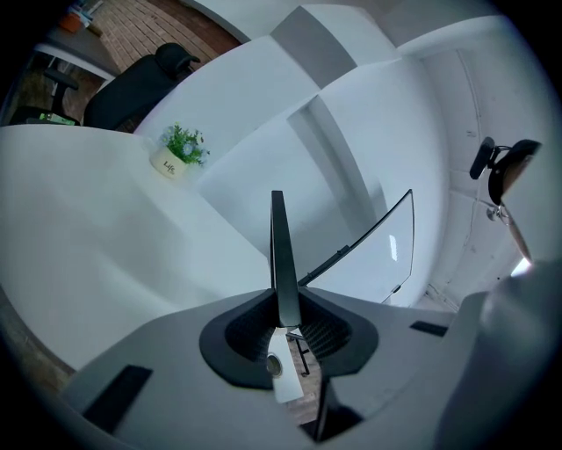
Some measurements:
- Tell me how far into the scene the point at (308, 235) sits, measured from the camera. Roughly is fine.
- 0.91 m
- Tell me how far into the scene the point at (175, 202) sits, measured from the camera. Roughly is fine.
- 0.33 m
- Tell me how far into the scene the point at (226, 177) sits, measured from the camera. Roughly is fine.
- 0.65 m
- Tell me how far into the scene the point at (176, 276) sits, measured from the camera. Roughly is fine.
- 0.20 m
